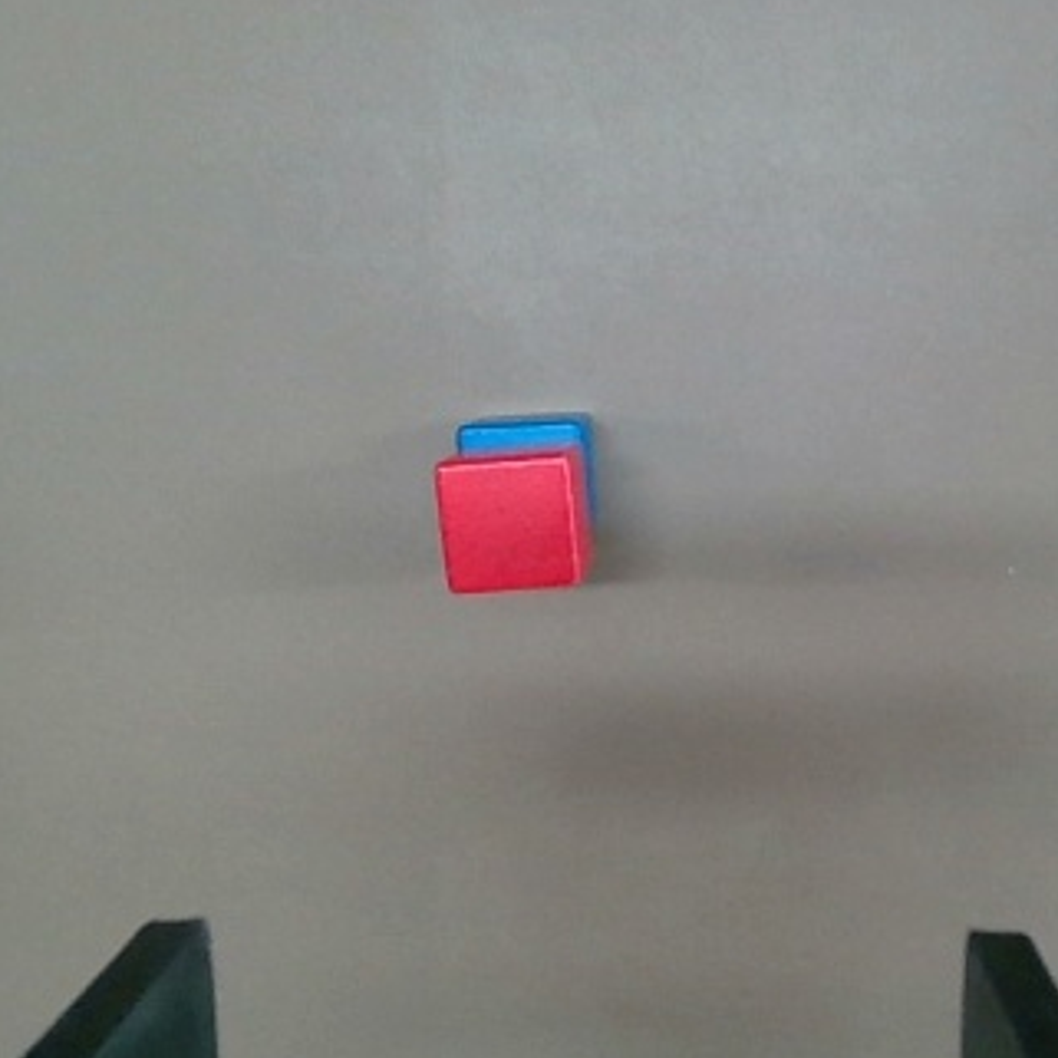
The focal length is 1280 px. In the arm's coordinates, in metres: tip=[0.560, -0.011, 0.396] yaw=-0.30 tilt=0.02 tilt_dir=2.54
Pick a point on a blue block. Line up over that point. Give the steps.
Blue block: pixel (496, 436)
Where the gripper would land: (672, 530)
Error right in the picture: about -0.069 m
Error up in the picture: about 0.046 m
Picture right, in the arm's axes = (cos(yaw), sin(yaw)) = (cos(-0.30), sin(-0.30)) = (0.955, -0.296)
Picture up, in the arm's axes = (-sin(yaw), cos(yaw)) = (0.296, 0.955)
Move = error right * picture right + error up * picture up = -0.069 * (0.955, -0.296) + 0.046 * (0.296, 0.955) = (-0.052, 0.064) m
Goal = tip + move = (0.560, -0.011) + (-0.052, 0.064) = (0.508, 0.053) m
Length of the move = sqrt((-0.052)^2 + 0.064^2) = 0.082 m
Lined up before the move (within 0.02 m)? 0.082 >= 0.02, so no
